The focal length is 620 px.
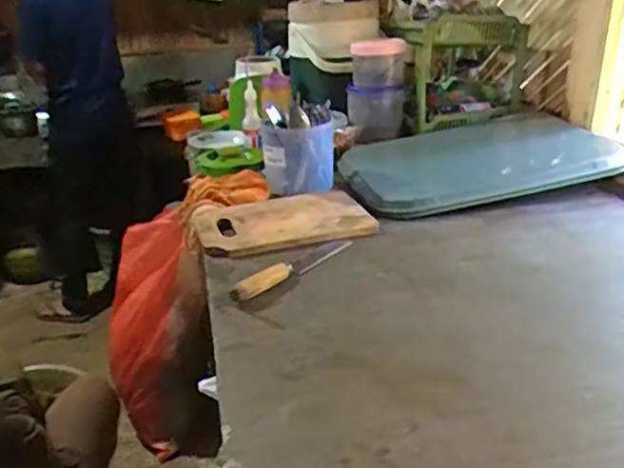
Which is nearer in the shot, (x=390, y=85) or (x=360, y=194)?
(x=360, y=194)

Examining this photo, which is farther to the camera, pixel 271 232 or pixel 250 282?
pixel 271 232

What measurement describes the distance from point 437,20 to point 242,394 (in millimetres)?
1129

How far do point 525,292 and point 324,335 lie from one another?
1.035ft

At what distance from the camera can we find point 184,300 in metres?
1.792

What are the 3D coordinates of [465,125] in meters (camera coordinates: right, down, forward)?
(0.384, -0.272, 1.555)

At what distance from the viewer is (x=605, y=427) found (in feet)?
1.984

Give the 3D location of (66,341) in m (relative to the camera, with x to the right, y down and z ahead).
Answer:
(-1.042, 0.453, 2.634)

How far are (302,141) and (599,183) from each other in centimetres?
57.8

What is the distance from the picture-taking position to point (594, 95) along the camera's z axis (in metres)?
1.340

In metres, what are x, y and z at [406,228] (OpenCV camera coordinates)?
(0.167, -0.009, 1.094)

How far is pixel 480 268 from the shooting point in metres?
0.965

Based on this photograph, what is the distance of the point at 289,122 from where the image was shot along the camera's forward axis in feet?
3.985

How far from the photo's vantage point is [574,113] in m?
1.412

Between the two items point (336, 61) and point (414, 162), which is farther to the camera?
point (336, 61)

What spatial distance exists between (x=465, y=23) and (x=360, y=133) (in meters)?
0.366

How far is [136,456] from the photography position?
199.0cm

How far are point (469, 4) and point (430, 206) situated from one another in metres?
0.630

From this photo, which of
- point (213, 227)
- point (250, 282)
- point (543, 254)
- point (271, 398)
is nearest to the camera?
point (271, 398)

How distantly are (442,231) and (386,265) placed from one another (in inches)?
6.83

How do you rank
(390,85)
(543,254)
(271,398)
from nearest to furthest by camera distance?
(271,398), (543,254), (390,85)

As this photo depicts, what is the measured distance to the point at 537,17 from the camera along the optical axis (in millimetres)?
1594

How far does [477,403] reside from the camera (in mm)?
670
